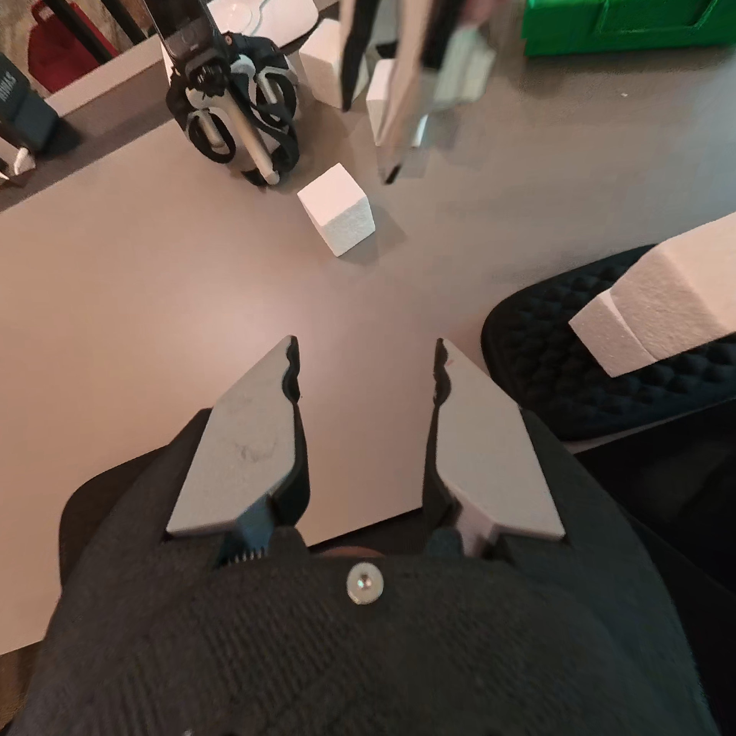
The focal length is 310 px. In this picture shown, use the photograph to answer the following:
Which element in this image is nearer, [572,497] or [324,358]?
[572,497]

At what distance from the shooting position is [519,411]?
9.1cm

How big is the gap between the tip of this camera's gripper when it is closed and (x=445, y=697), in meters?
0.13

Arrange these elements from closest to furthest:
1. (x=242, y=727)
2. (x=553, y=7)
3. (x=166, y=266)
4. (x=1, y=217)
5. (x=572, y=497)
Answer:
(x=242, y=727)
(x=572, y=497)
(x=553, y=7)
(x=166, y=266)
(x=1, y=217)

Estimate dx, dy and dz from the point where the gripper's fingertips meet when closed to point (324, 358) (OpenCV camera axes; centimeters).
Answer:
(-4.2, 0.6, 14.4)

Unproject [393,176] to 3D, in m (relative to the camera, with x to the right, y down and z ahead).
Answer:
(0.017, -0.131, 0.211)

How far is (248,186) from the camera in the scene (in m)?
0.37

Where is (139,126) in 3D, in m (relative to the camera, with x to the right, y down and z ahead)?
(-0.323, -0.342, 0.437)

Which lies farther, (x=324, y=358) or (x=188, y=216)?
(x=188, y=216)

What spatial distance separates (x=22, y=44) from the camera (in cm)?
217.6

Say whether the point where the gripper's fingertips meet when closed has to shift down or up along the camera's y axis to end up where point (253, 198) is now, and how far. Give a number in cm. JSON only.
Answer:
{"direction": "up", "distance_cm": 18.4}

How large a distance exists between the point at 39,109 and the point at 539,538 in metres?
0.77

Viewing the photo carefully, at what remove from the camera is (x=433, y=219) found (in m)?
0.30

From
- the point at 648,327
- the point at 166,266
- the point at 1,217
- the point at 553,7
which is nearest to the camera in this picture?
the point at 648,327

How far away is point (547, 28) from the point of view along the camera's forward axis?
0.28 m

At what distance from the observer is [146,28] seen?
1884mm

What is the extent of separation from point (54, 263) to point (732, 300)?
0.64 meters

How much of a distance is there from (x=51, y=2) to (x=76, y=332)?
1.92 metres

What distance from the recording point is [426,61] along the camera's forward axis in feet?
0.49

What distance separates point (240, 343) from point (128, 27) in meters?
2.08

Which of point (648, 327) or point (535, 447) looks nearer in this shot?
point (535, 447)

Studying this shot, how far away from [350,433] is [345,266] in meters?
0.17

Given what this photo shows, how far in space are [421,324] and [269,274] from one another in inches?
6.80

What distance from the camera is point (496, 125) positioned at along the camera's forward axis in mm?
314

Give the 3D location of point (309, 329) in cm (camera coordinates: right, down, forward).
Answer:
(-5.8, -3.8, 30.6)

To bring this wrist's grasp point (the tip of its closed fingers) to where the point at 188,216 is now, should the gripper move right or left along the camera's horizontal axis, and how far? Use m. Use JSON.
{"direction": "left", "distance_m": 0.219}

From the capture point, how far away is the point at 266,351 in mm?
312
